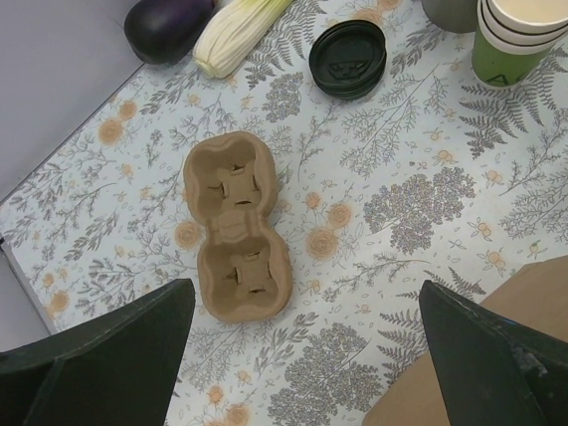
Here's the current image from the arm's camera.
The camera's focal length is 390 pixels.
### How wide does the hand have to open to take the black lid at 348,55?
Maybe 93 mm.

